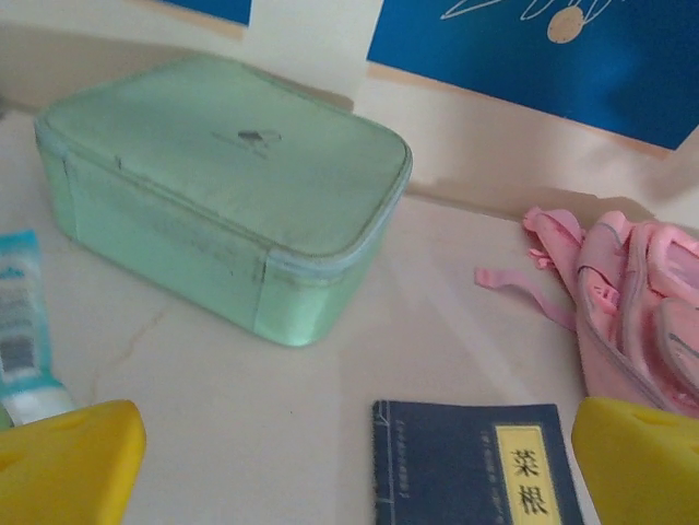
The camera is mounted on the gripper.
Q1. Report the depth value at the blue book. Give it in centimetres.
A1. 28.2

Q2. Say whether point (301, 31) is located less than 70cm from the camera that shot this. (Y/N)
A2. Y

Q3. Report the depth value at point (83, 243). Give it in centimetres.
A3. 33.7

